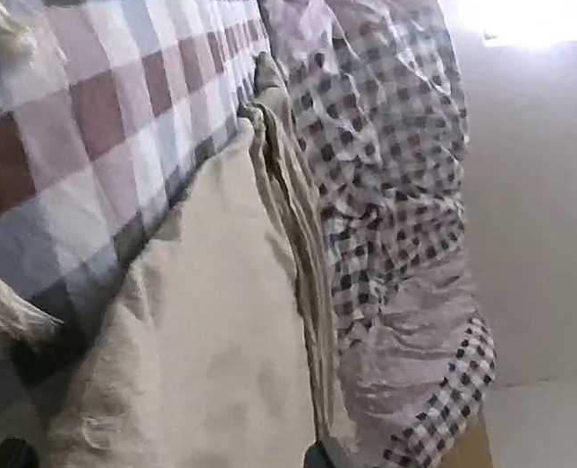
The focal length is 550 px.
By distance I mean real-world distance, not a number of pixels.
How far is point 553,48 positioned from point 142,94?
150.7 centimetres

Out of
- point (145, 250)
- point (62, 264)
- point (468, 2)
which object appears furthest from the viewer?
point (468, 2)

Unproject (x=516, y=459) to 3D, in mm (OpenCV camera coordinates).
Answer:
(744, 658, 1515)

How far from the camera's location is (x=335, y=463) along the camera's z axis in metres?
0.100

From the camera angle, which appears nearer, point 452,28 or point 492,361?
point 492,361

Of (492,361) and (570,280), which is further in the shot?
(570,280)

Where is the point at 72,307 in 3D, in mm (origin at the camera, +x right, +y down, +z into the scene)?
(-62, 21, 149)

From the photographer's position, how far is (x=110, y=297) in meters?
0.165

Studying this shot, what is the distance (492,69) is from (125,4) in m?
1.426

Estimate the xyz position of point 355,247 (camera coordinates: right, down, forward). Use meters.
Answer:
(0.118, 0.022, 0.962)

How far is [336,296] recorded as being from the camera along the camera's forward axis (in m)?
0.933

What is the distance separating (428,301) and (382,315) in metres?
0.154

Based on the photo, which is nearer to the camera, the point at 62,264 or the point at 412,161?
the point at 62,264

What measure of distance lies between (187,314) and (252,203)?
148mm

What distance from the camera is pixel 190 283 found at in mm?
204

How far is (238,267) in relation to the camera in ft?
0.906

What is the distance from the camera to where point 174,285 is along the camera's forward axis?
7.41 inches

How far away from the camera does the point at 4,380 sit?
0.129m

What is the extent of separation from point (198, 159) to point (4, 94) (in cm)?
12.8

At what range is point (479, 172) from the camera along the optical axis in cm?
153.8

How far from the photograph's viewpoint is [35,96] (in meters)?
0.137

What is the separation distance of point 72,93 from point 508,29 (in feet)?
5.066

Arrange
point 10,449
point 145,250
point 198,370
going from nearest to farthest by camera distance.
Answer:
point 10,449 < point 145,250 < point 198,370
